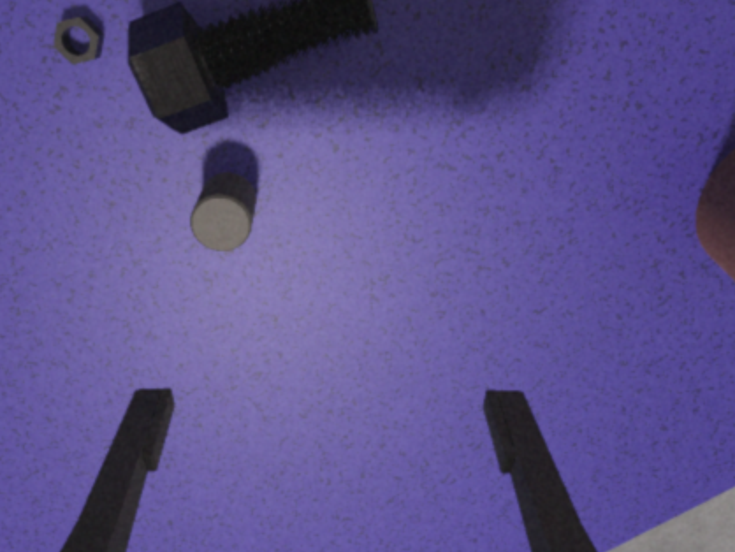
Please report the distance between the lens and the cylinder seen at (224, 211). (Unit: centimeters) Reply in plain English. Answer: The cylinder seen at (224, 211) has a depth from the camera of 18.3 cm.
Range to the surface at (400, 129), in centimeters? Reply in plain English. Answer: The distance between the lens and the surface at (400, 129) is 20.3 cm.
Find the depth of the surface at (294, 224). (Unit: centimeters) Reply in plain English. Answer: In camera coordinates, the surface at (294, 224) has a depth of 21.5 cm.
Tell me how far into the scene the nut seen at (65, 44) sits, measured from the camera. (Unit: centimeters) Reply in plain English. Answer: From where the picture was taken, the nut seen at (65, 44) is about 17.4 cm away.
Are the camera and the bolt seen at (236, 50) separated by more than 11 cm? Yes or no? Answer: Yes
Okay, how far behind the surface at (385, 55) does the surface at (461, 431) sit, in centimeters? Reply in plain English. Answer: Along the optical axis, the surface at (461, 431) lies beyond the surface at (385, 55) by 7.9 cm.
